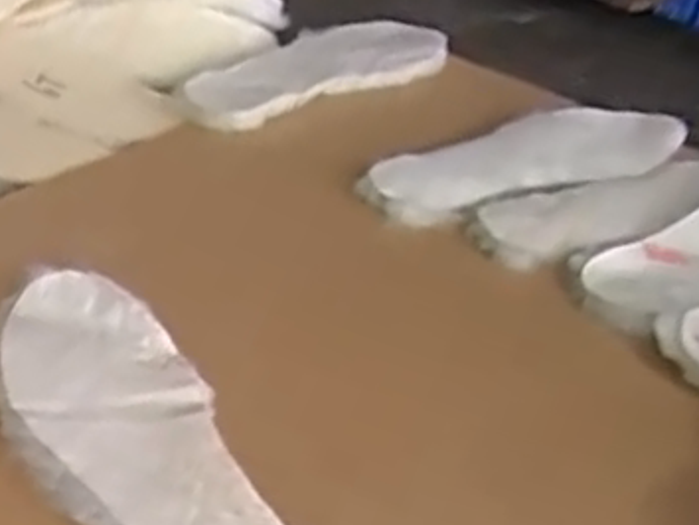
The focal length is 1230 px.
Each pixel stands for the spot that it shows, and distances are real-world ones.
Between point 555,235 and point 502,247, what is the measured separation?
36mm

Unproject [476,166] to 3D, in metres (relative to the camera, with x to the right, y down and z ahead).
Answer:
(0.091, -0.068, 0.890)

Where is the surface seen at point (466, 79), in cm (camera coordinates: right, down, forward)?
(10.1, -15.7, 107.1)

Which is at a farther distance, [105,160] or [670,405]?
[105,160]

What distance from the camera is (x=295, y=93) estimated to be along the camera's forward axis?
0.96m

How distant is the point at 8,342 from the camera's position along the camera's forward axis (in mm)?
642

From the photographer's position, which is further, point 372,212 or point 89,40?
point 89,40

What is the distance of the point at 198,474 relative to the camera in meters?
0.58

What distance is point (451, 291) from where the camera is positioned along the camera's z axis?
0.85m

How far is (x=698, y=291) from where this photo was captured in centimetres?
78.0

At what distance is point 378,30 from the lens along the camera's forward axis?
1.08 meters

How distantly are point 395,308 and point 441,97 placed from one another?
0.24m

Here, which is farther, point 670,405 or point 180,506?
point 670,405

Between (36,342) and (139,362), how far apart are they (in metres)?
0.06

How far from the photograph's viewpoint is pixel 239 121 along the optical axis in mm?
919

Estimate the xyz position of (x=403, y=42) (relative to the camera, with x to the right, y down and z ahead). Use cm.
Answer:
(4.6, -18.7, 106.0)

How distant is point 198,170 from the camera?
87.4cm

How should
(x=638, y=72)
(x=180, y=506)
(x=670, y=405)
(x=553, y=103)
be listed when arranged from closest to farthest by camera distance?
(x=180, y=506) → (x=670, y=405) → (x=553, y=103) → (x=638, y=72)

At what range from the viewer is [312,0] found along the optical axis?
4.311 ft

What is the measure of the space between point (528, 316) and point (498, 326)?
0.02 meters

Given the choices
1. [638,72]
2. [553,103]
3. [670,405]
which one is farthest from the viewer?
[638,72]

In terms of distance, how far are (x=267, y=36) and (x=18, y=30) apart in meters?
0.21

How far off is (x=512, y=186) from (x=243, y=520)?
0.39 m
